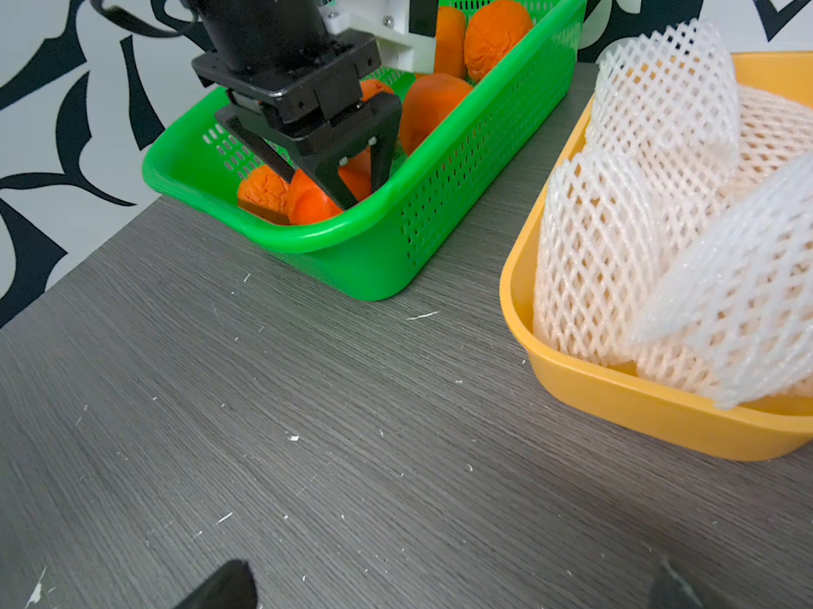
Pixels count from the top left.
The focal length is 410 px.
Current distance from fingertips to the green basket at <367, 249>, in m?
I estimate 0.198 m.

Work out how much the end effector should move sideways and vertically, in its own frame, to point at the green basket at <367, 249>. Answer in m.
Move the gripper 0.058 m to the left and 0.023 m up.

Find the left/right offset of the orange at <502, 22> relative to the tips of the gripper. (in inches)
1.5 in to the right, roughly.

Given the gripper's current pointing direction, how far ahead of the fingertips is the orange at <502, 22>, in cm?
Roughly 40.0 cm ahead of the tips.

